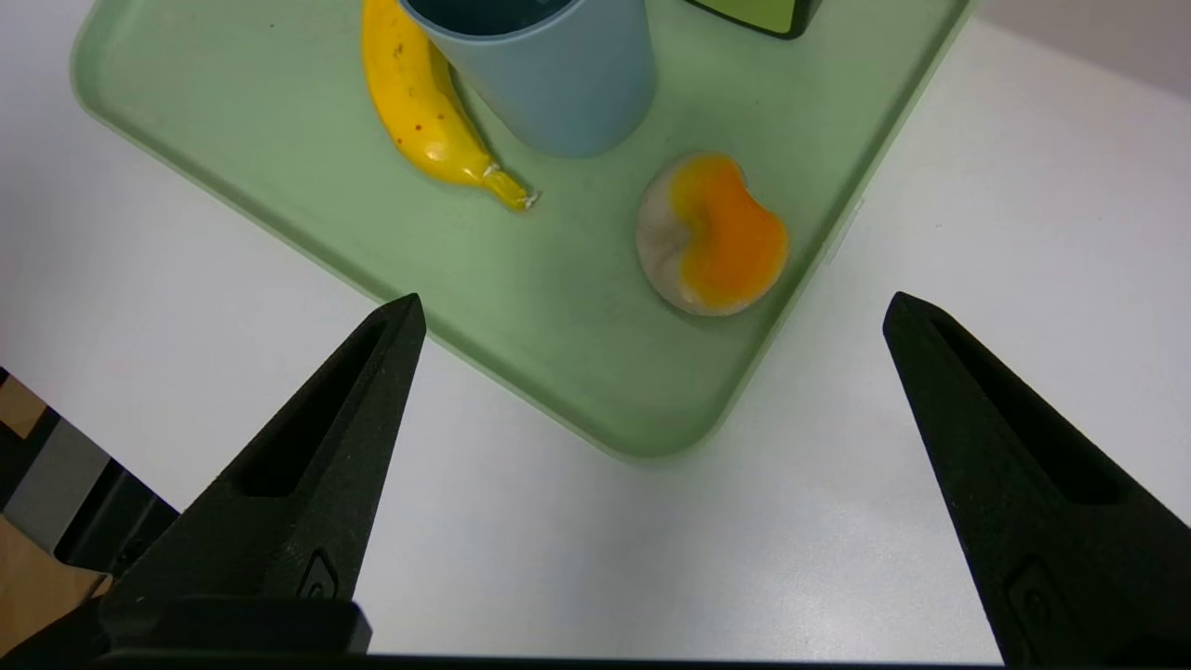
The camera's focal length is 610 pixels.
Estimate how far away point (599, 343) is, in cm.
25.6
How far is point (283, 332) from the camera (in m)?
0.287
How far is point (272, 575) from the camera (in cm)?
6.3
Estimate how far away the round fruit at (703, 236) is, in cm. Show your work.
Physical size ≈ 5.8 cm
Endpoints: (657, 176), (754, 302)
Apparent size = √((754 - 657)² + (302 - 176)²) = 159 px
Depth = focal length × physical size / apparent size = 610 × 5.8 / 159 = 22.3 cm
